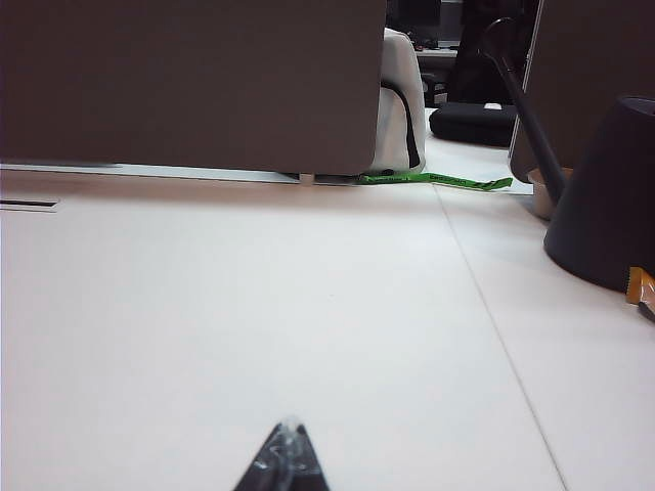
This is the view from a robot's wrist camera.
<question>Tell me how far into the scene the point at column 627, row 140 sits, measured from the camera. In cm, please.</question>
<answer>The camera is 43.7 cm from the point at column 627, row 140.</answer>
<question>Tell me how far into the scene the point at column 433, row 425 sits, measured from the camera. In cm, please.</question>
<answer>The camera is 30.5 cm from the point at column 433, row 425.</answer>
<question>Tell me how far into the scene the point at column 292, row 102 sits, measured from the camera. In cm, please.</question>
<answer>The camera is 66.1 cm from the point at column 292, row 102.</answer>
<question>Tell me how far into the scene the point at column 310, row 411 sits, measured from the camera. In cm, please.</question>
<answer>The camera is 31.1 cm from the point at column 310, row 411.</answer>
